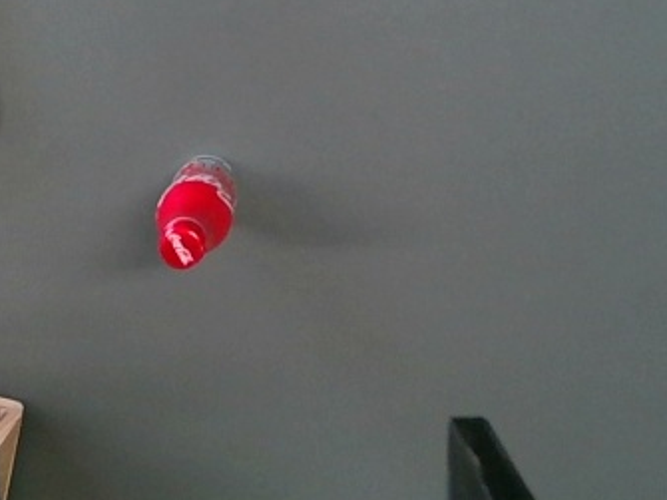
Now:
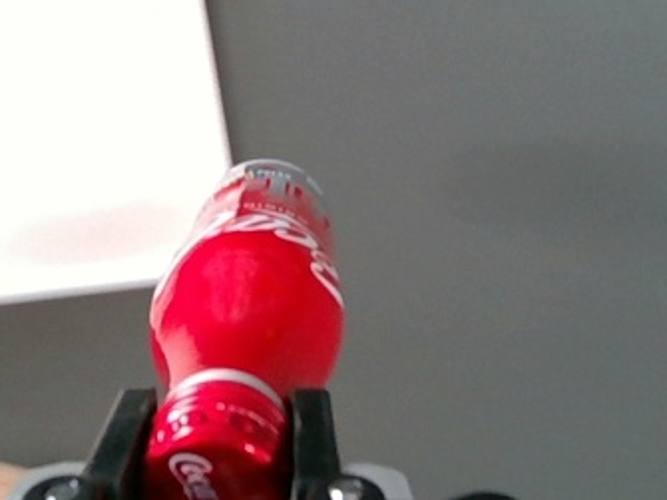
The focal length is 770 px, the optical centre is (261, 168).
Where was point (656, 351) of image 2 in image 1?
[358, 231]
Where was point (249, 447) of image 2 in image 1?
moved
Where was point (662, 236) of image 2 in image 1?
[357, 125]
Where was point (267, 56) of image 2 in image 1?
out of view
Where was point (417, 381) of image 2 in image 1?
[149, 258]
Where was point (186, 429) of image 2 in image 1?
moved
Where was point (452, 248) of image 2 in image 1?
[176, 133]
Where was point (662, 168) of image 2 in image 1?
[354, 64]
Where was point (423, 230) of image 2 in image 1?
[149, 116]
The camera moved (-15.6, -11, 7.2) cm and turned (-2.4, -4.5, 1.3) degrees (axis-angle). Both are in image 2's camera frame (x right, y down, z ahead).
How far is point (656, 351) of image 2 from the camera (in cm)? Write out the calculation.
Same point in image 1: (358, 231)
Lens distortion: small
Corrected for the turn = (358, 231) rotated by (2.4, 4.5, -1.3) degrees = (421, 196)
Disparity in x = 421 − 656 = -235 px
Pixels from centre = 421 − 261 = 160 px
Depth = (focal length × move right − pixels from centre × move ahead) ÷ disparity = (770 × (-15.6) − 160 × 7.2) ÷ (-235) = (-12012 − 1152) ÷ (-235) = -13164 ÷ (-235) = 56.0 cm
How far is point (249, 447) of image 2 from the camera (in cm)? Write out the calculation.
Same point in image 1: it moved, so can't triangulate
Depth by eye ≈ 12.8 cm
